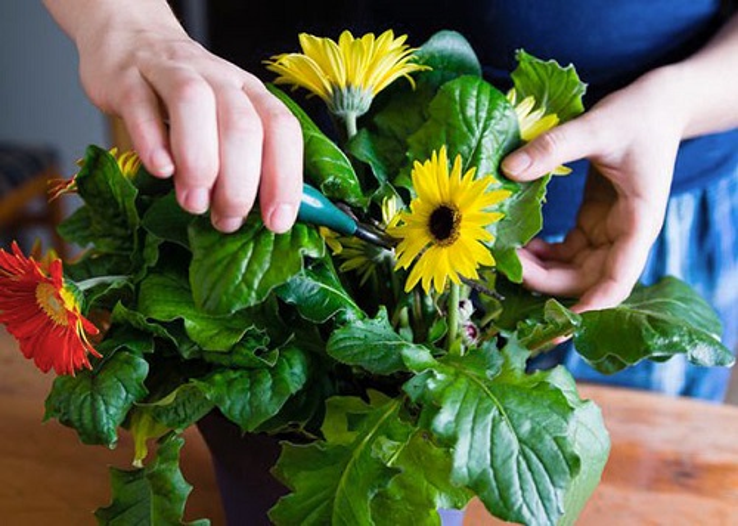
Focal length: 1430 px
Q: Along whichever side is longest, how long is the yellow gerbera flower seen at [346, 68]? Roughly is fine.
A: It's 9 cm long.
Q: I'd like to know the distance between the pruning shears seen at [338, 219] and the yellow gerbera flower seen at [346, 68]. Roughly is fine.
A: I'd say 9 cm.
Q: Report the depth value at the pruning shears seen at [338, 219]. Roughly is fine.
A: 75 cm, roughly.
